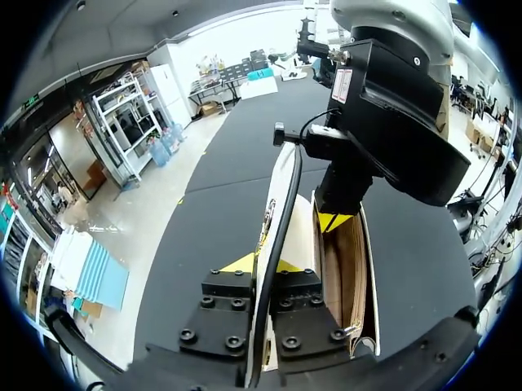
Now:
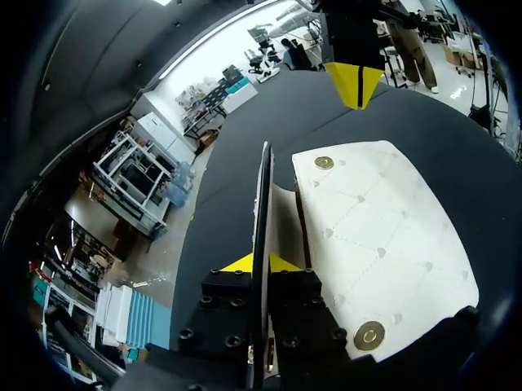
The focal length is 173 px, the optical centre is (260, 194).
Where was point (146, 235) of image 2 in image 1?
[118, 184]
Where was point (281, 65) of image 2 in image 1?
[309, 69]
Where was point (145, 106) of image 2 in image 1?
[163, 56]
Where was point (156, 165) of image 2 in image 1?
[151, 118]
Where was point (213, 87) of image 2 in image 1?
[235, 63]
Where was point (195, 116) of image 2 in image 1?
[206, 84]
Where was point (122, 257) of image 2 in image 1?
[88, 198]
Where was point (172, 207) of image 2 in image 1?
[151, 164]
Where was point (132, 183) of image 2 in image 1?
[122, 128]
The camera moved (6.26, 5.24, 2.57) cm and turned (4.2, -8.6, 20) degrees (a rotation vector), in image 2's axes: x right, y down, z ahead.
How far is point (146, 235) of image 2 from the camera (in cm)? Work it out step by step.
Same point in image 1: (118, 184)
Lens distortion: too large to triangulate
Depth ≈ 274.3 cm
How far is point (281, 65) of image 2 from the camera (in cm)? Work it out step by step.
Same point in image 1: (309, 69)
Lens distortion: too large to triangulate
Depth ≈ 393.3 cm
